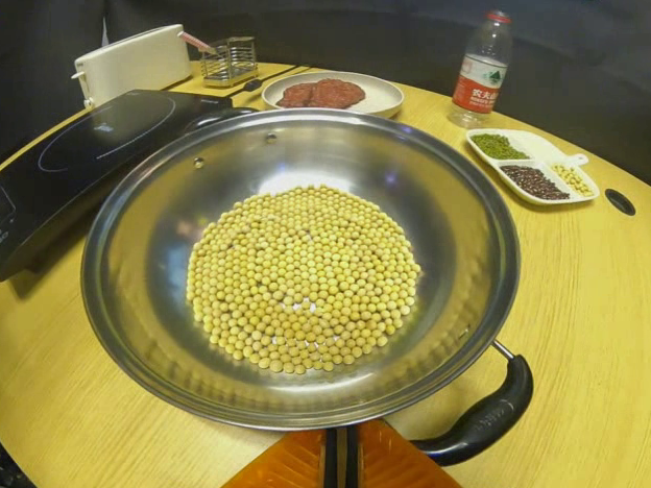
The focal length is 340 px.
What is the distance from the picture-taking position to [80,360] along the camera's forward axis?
188 millimetres

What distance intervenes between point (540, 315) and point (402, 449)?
187 mm

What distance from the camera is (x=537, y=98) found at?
1.432ft

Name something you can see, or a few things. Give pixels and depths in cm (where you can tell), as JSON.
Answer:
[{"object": "black induction cooktop", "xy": [83, 150], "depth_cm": 30.5}, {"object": "small wire basket", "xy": [232, 57]}, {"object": "wide steel pot", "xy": [141, 258]}, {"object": "plastic bottle", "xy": [480, 67], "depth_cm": 35.8}, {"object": "white toaster", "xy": [130, 62], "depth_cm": 45.4}]

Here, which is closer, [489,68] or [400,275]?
[400,275]

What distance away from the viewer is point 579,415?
15.4 cm

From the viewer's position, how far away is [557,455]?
136 mm

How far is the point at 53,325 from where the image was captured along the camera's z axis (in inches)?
8.07

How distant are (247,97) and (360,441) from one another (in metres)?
0.539

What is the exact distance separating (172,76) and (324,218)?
58.9 cm

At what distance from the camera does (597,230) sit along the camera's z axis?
0.290m

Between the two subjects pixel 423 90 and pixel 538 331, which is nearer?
pixel 538 331

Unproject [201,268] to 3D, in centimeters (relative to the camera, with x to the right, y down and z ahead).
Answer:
(-8.2, 1.7, 21.2)

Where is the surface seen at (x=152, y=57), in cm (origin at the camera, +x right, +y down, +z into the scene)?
(-33.0, -41.8, 49.0)

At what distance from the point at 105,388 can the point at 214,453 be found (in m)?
0.095

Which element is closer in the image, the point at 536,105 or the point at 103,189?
the point at 103,189

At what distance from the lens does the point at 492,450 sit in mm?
147

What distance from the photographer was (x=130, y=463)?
0.462 ft
